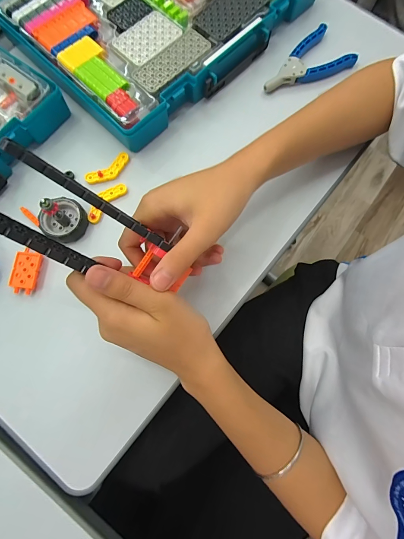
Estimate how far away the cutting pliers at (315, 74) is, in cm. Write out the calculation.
Edge pixels: (264, 91), (327, 27)
Physical size across the line of sight ~ 11.9 cm
Size in pixels = sqrt((327 - 264)**2 + (91 - 27)**2) = 90 px
Focal length ~ 290 px
Distance from the camera = focal length * physical size / size in pixels = 290 * 11.9 / 90 = 38.3 cm
